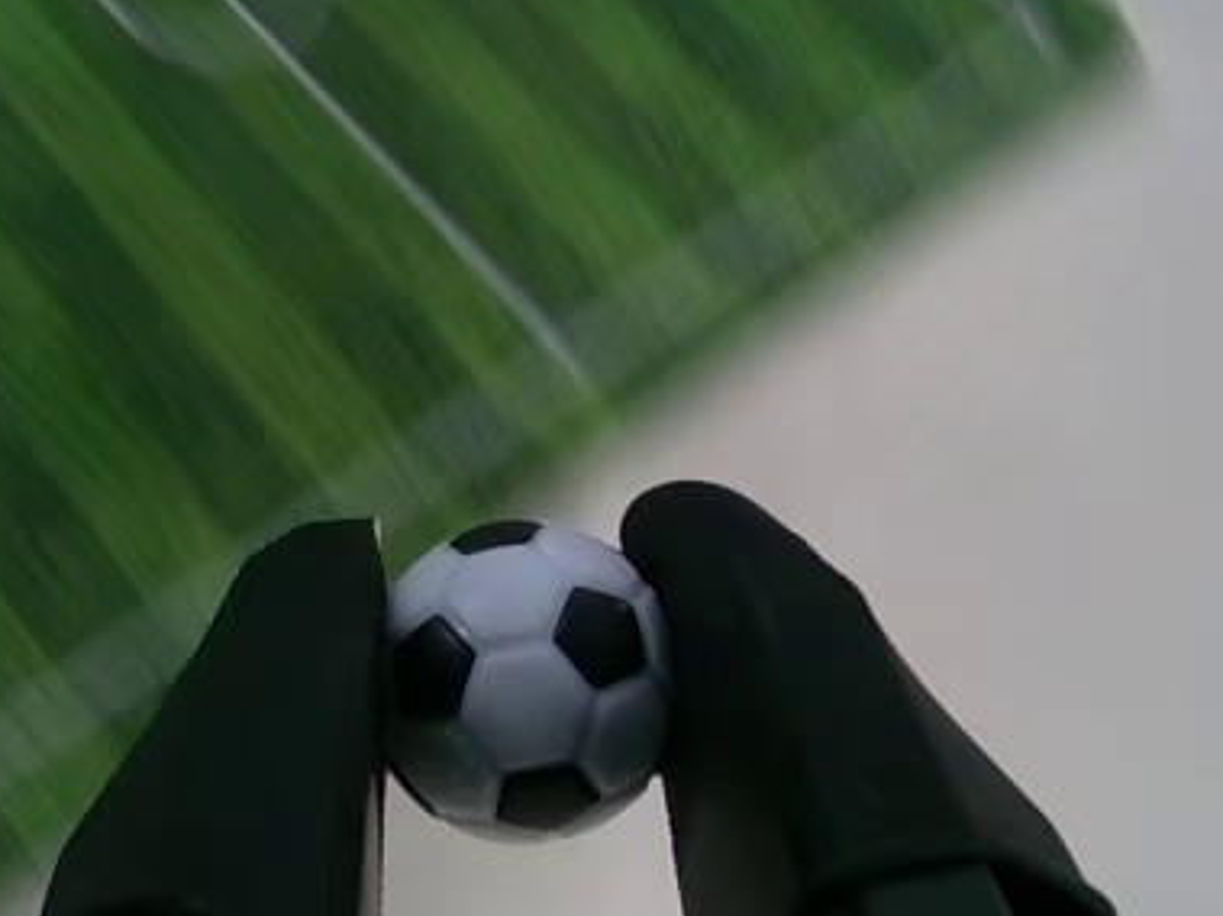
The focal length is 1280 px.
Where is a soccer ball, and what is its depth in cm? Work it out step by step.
Pixel: (530, 675)
Opposite edges: (529, 520), (529, 840)
Size in pixels = 840 - 520 = 320 px
Actual size ≈ 2.1 cm
Depth = focal length * actual size / size in pixels = 1280 * 2.1 / 320 = 8.4 cm
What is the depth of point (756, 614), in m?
0.08
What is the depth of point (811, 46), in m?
0.20
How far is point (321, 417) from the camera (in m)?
0.16
